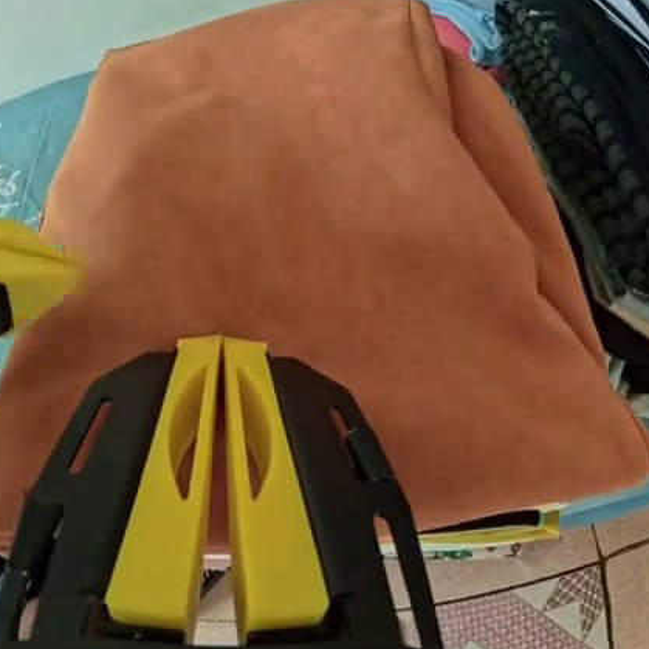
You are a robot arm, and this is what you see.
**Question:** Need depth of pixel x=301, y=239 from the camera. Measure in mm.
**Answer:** 239 mm.

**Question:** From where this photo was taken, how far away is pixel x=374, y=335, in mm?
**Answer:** 217 mm.

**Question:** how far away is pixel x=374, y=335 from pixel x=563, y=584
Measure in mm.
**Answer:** About 1073 mm, straight-line.

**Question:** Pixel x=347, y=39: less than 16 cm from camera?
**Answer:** no

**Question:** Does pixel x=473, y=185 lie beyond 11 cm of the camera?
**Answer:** yes

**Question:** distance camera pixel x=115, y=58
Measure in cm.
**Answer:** About 36.1 cm.

